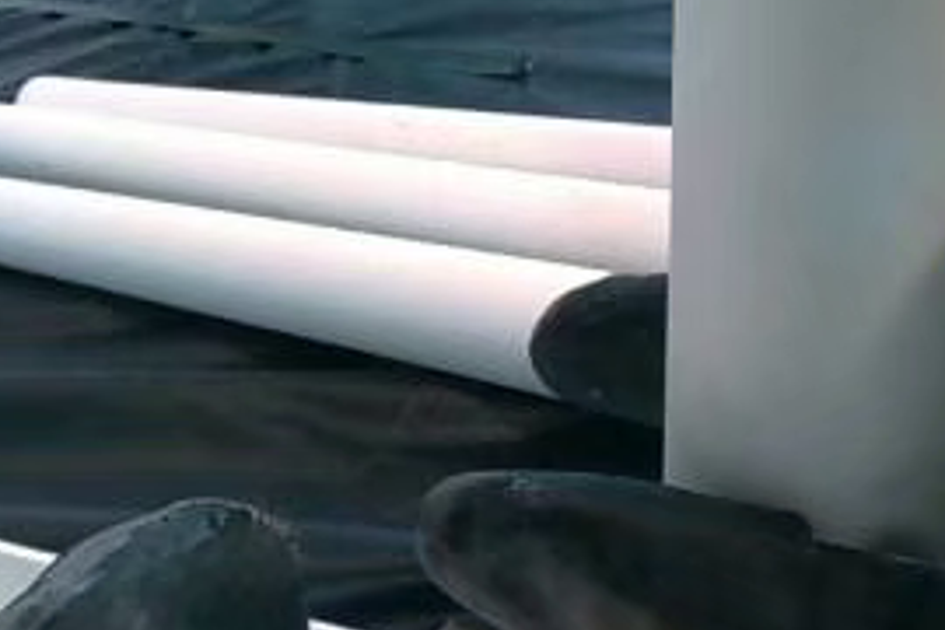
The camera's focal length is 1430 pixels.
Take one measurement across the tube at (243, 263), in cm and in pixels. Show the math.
Physical size ≈ 2.7 cm
Edge pixels: (231, 318), (253, 219)
Size in the image = √((253 - 231)² + (318 - 219)²) = 101 px
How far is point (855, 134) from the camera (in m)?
0.137
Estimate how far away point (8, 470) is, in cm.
33.9
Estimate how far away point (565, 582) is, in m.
0.161
